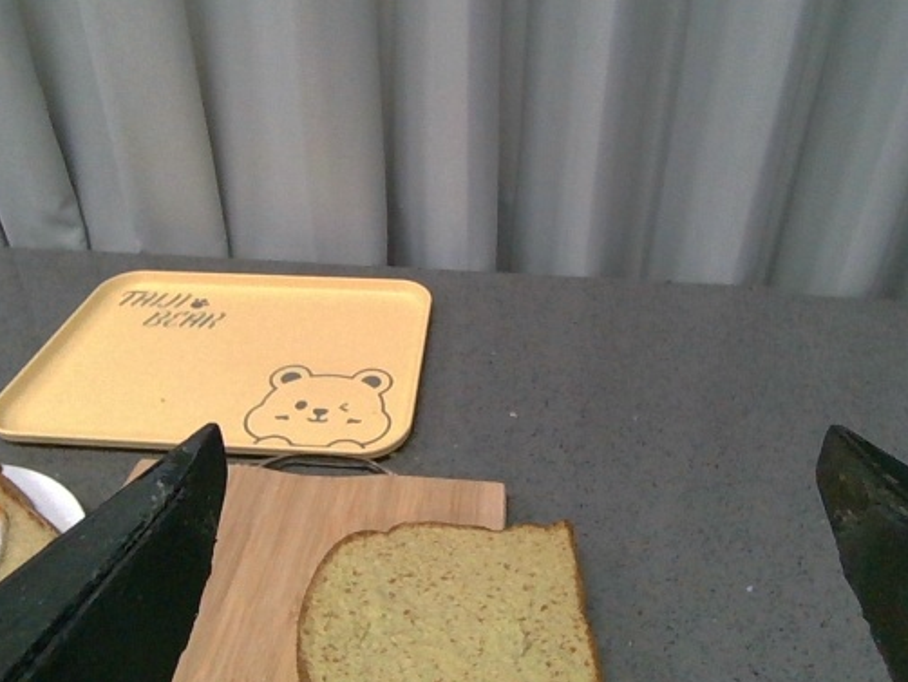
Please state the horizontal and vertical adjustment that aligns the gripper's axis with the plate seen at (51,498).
left by 0.243 m, down by 0.253 m

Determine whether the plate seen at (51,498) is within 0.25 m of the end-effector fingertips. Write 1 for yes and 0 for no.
0

